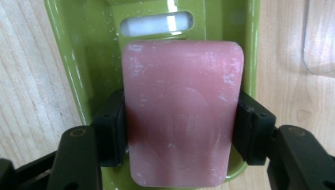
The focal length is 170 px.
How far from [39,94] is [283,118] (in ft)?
0.598

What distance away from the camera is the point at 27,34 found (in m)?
0.098

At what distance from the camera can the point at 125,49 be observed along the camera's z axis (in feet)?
0.211

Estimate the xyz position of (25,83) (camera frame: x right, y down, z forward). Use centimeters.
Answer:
(-8.8, -0.7, 10.6)

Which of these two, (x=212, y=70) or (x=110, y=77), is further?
(x=110, y=77)

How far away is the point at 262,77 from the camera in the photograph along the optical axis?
129 millimetres

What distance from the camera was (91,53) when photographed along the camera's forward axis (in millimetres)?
88

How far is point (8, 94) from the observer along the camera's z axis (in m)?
0.107

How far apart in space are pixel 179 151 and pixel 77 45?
6.5 centimetres

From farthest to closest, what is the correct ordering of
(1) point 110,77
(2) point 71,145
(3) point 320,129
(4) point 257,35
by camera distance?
(3) point 320,129, (1) point 110,77, (4) point 257,35, (2) point 71,145

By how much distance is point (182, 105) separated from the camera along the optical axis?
66 mm

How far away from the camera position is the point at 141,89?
0.066 meters

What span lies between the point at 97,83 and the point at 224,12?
0.250 feet

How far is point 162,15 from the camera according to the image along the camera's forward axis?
0.101 meters

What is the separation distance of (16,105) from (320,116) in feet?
0.757

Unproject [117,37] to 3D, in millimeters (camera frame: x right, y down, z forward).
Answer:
(-29, -34, 101)

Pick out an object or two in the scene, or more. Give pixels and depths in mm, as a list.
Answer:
- pink soap bar [182,115]: 67 mm
- green soap dish [73,75]: 76 mm

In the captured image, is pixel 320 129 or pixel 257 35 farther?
pixel 320 129
